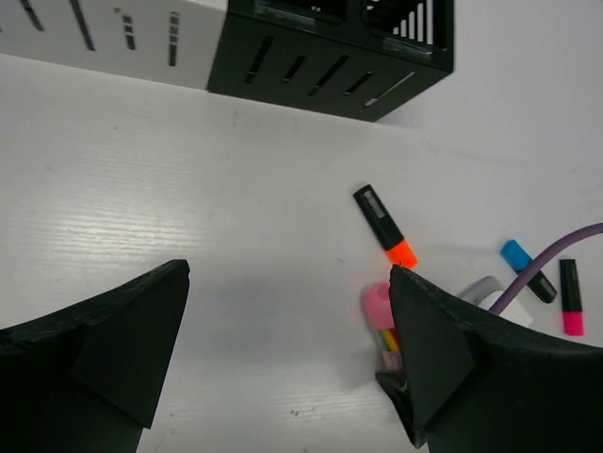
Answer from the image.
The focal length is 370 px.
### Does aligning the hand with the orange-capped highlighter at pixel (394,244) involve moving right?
Yes

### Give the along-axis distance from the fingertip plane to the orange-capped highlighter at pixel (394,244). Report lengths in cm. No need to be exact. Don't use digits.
Sixteen centimetres

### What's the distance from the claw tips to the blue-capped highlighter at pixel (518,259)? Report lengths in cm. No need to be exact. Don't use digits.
Forty-three centimetres

